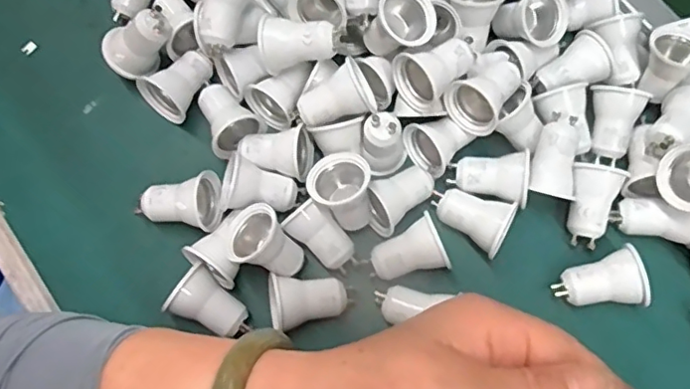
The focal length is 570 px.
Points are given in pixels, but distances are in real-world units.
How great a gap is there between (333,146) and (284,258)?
0.067 m

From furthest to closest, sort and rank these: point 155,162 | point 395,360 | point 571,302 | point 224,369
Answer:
point 155,162 > point 571,302 > point 224,369 > point 395,360

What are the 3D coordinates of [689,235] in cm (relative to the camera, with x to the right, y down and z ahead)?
(19.0, 2.2, 31.3)

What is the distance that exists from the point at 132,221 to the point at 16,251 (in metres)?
0.072

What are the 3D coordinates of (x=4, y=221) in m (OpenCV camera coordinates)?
(-0.202, 0.016, 0.342)

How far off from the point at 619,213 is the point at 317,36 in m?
0.198

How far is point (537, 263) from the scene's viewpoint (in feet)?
1.083

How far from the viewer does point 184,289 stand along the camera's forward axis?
0.301m

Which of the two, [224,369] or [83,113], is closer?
[224,369]

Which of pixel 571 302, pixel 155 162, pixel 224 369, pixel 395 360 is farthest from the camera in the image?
pixel 155 162

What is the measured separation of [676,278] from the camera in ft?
1.069

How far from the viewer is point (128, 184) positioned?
1.125ft

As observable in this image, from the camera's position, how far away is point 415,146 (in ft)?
1.121

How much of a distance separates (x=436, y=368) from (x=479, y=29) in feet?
0.707

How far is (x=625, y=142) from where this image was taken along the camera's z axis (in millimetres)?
331

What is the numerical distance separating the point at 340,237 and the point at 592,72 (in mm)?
177

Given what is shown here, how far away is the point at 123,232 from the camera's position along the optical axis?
33.6cm

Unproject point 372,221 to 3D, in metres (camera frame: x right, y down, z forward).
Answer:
(0.016, 0.015, 0.327)

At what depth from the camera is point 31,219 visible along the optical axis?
344 mm

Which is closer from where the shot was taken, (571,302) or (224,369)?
(224,369)

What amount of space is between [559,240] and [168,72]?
0.251m

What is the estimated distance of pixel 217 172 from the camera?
34.2 cm
